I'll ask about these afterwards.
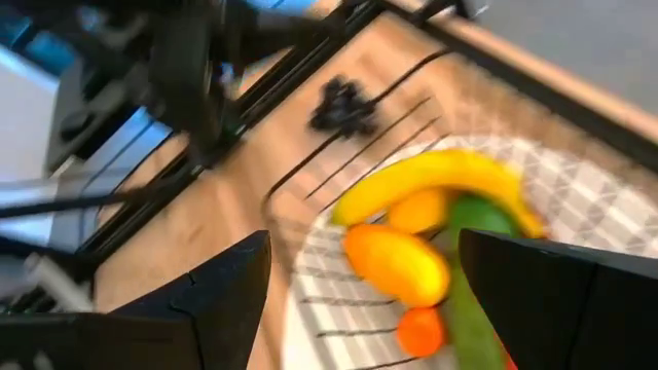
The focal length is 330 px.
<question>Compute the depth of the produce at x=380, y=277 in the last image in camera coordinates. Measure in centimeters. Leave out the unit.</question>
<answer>30.2</answer>
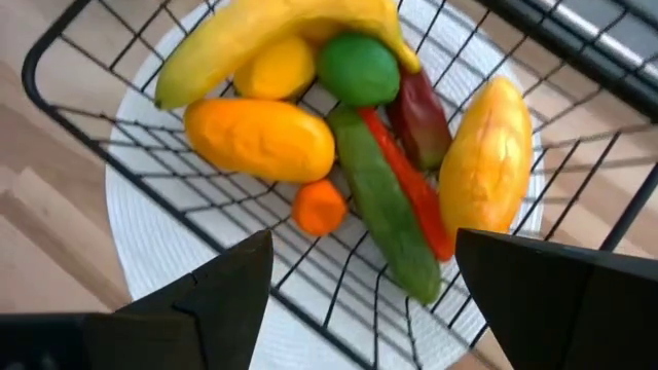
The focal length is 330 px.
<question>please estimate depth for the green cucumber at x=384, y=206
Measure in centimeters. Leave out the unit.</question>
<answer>24.2</answer>
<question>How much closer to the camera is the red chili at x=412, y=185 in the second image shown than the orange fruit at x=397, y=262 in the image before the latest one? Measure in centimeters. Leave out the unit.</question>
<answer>4.9</answer>
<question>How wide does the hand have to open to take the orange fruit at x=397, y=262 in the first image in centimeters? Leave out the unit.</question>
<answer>5.9</answer>
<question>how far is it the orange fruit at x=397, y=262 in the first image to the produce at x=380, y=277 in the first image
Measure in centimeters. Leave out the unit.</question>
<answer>2.1</answer>
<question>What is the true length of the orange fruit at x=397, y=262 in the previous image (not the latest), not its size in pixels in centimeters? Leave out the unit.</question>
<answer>11.0</answer>
